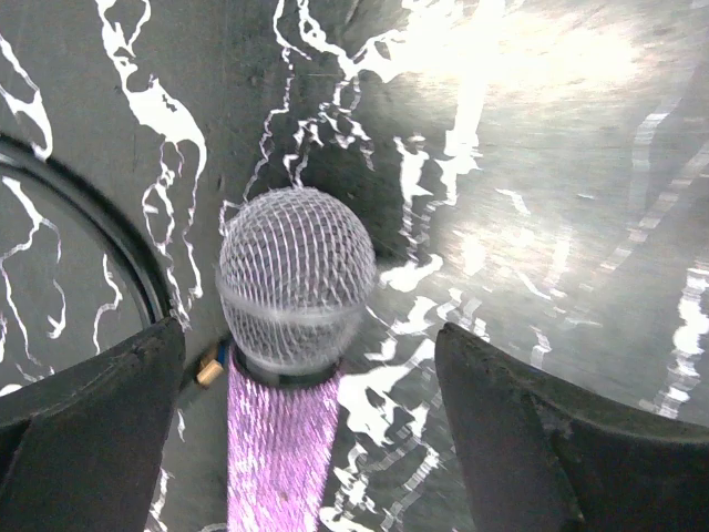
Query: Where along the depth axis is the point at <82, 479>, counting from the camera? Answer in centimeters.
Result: 8 cm
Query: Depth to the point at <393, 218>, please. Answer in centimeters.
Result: 17 cm
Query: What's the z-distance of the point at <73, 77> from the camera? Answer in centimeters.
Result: 15 cm
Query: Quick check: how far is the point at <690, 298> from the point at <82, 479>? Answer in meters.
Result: 0.21 m
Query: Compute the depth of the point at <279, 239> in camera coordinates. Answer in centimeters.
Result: 13 cm
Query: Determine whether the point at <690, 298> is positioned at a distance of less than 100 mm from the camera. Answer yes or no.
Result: no
